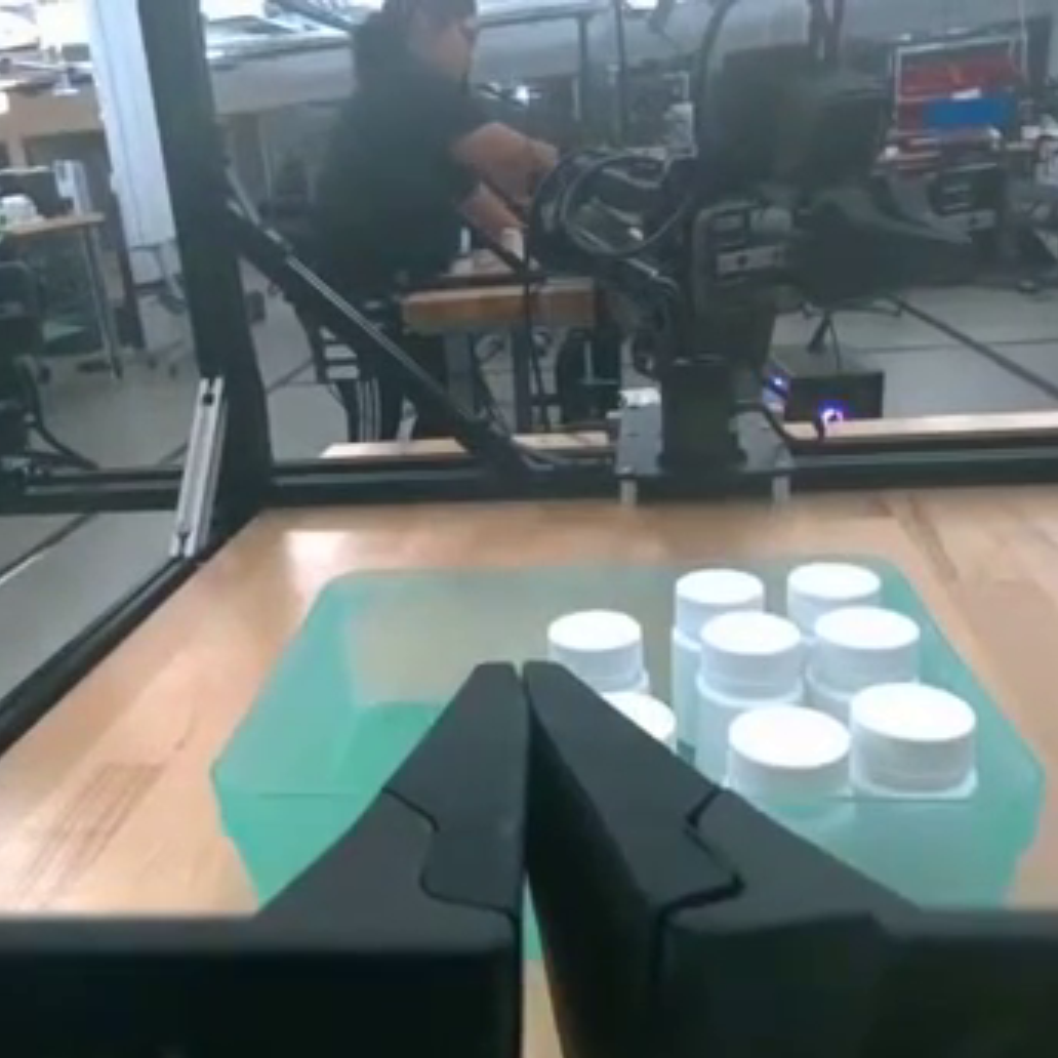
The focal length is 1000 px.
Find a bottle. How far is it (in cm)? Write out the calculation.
Location: (748, 672)
Edges: (699, 695), (797, 701)
Span in pixels = √((797 − 699)² + (701 − 695)²) = 98 px
Physical span ≈ 3.5 cm
Distance = focal length × physical span / span in pixels = 1000 × 3.5 / 98 = 35.7 cm
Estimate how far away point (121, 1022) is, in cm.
3.5
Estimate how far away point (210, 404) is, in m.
0.771
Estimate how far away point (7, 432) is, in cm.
79.5
